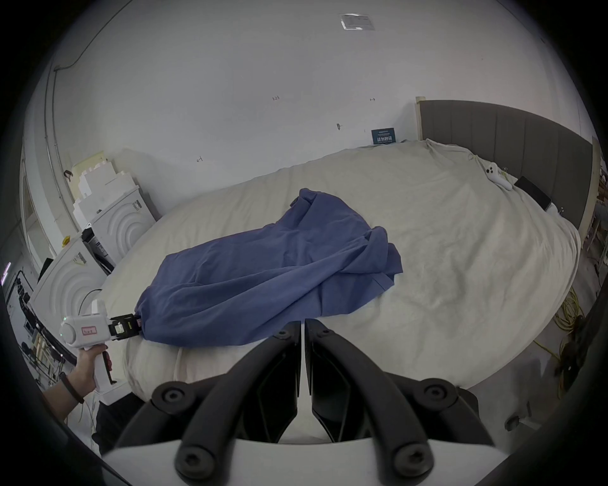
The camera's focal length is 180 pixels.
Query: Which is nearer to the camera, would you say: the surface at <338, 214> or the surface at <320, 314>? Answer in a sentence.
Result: In the comparison between the surface at <338, 214> and the surface at <320, 314>, the closer to the camera is the surface at <320, 314>.
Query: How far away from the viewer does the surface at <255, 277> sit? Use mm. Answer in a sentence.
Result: The camera's distance to the surface at <255, 277> comes out to 309 mm.
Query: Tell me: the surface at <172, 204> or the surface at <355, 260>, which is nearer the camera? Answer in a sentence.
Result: Of the surface at <172, 204> and the surface at <355, 260>, the camera is closer to the surface at <355, 260>.
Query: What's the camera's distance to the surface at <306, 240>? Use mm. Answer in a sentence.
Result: The depth of the surface at <306, 240> is 384 mm.
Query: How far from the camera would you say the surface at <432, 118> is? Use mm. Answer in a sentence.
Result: The surface at <432, 118> has a depth from the camera of 732 mm.
